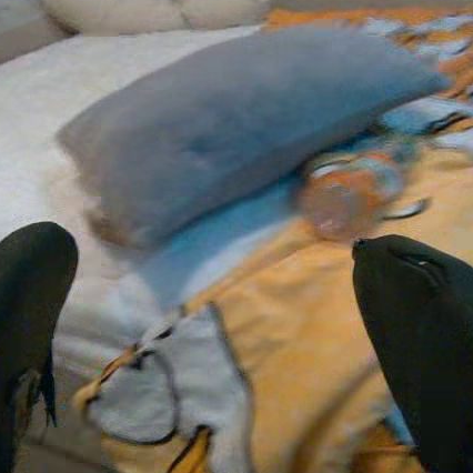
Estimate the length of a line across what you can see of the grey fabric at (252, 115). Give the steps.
Real size ≈ 16.5 cm
Endpoints: (215, 45), (283, 174)
Size in the image = √((283 − 215)² + (174 − 45)²) = 146 px
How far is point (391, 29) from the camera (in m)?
1.089
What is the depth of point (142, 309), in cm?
44.2
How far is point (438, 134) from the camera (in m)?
0.537
